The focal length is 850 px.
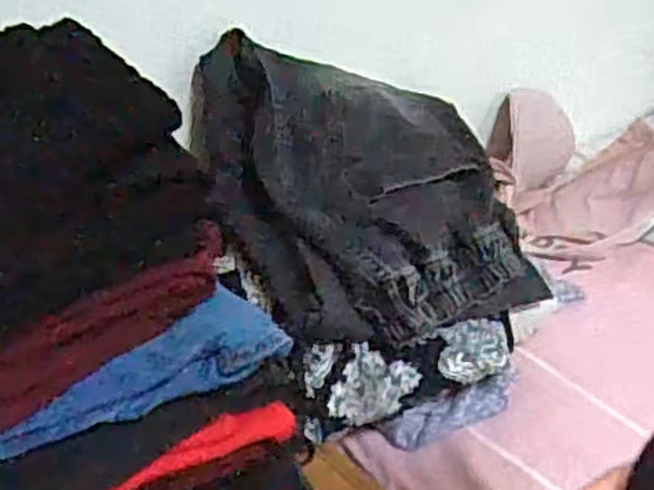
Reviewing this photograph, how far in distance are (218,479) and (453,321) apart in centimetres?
27.3

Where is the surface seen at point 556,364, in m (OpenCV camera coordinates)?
(0.227, 0.118, 0.830)

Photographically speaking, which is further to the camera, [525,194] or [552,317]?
[525,194]

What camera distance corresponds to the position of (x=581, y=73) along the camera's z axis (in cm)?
116.7

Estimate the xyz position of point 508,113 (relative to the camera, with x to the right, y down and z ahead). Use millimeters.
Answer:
(215, -156, 999)

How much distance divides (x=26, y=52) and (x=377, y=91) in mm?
399

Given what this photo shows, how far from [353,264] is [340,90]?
20.5 centimetres

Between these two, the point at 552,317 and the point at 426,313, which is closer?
the point at 426,313

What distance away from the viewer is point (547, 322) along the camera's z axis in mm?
854

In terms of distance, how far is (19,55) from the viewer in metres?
0.537

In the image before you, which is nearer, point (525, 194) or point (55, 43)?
point (55, 43)

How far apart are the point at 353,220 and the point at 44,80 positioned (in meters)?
0.285

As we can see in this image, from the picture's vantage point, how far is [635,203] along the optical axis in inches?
38.26

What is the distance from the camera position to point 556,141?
1007 millimetres

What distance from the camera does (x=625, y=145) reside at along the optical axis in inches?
39.24

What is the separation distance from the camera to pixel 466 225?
73.6 centimetres

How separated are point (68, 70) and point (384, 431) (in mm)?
411

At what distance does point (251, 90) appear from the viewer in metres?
0.761

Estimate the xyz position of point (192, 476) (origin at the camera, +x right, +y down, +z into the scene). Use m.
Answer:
(-0.081, 0.140, 0.514)

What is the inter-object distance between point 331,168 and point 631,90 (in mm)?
596

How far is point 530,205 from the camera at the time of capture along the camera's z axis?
3.260 ft

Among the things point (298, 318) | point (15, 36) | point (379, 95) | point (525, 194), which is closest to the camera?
point (15, 36)

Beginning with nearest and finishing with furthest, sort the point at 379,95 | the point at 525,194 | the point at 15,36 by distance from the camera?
the point at 15,36
the point at 379,95
the point at 525,194
